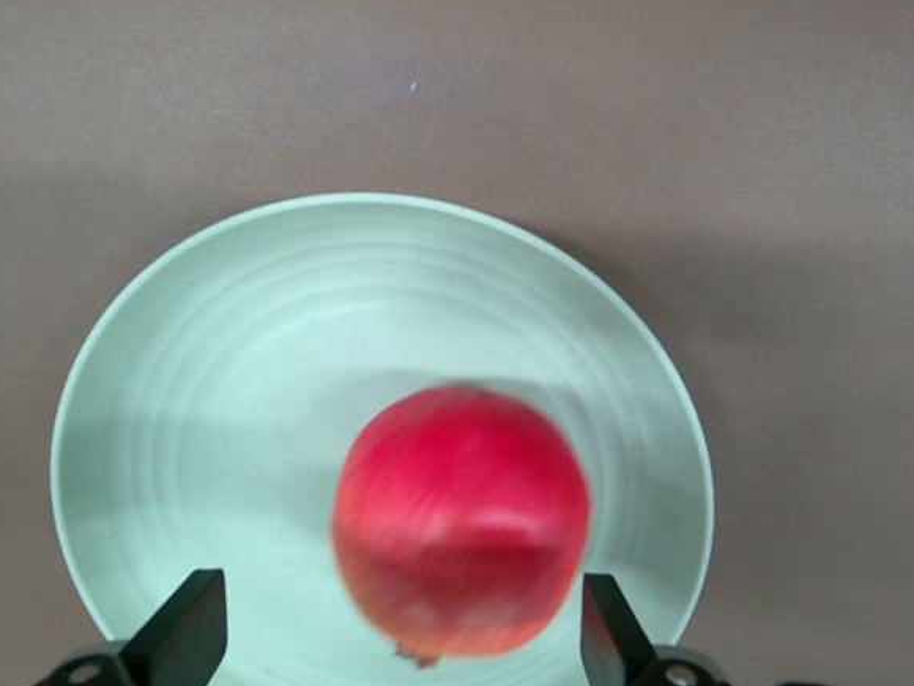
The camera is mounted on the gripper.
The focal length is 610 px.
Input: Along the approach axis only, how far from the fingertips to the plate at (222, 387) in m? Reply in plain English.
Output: 0.059 m forward.
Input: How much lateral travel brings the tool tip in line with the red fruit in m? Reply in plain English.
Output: 0.014 m to the right, roughly.
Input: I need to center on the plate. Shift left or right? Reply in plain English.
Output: Looks like left.
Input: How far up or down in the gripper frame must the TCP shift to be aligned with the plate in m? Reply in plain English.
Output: Jog 0.045 m up.
